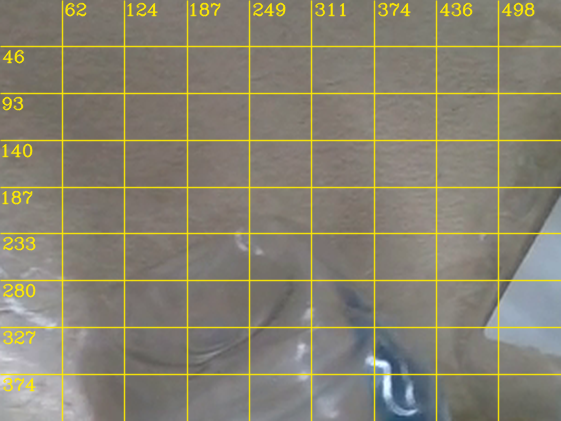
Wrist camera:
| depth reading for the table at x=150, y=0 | 0.115 m |
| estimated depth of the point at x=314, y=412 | 0.100 m |
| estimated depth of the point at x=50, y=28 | 0.110 m |
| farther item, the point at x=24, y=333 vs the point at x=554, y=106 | the point at x=554, y=106 |
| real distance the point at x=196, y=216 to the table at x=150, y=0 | 0.040 m |
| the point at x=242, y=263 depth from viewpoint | 0.133 m |
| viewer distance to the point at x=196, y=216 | 0.133 m |
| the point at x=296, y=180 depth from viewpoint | 0.139 m |
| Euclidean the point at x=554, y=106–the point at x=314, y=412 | 0.092 m |
